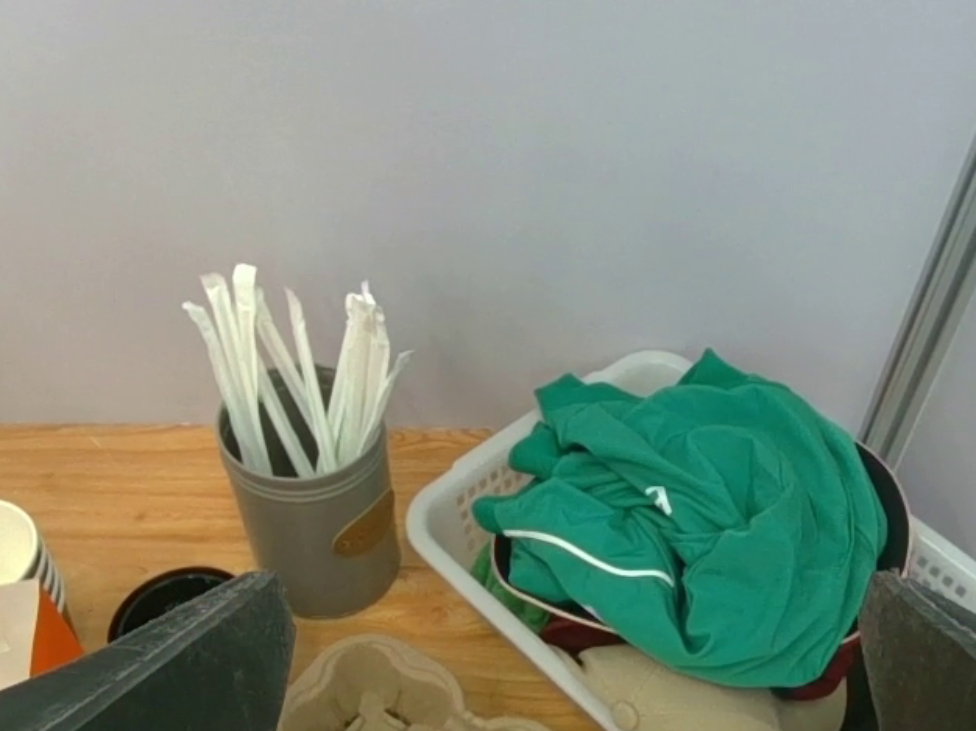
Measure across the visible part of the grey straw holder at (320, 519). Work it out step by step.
Real size: about 9.8 cm
Edges: (241, 516), (392, 500)
Apparent size = sqrt((392 - 241)^2 + (516 - 500)^2) = 152 px
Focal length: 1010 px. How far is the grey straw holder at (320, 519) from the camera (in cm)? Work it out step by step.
Depth = focal length * real size / apparent size = 1010 * 9.8 / 152 = 65.1 cm
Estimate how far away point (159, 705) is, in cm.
10.4
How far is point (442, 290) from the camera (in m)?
0.748
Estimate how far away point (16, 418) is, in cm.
82.9
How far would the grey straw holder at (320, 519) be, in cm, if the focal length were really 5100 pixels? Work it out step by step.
Depth = focal length * real size / apparent size = 5100 * 9.8 / 152 = 328.8 cm
